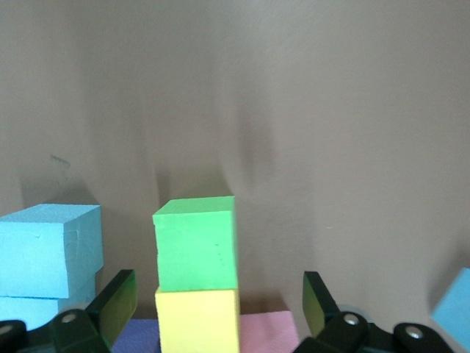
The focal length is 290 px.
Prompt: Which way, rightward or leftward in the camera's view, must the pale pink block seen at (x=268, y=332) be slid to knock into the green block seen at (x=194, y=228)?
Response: Leftward.

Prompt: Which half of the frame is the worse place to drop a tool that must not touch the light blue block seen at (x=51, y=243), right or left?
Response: Left.

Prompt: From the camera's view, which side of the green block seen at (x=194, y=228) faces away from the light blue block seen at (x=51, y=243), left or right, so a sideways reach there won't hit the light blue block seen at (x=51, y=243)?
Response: Right.

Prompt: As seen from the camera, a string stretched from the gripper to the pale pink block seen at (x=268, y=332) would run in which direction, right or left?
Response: Right.

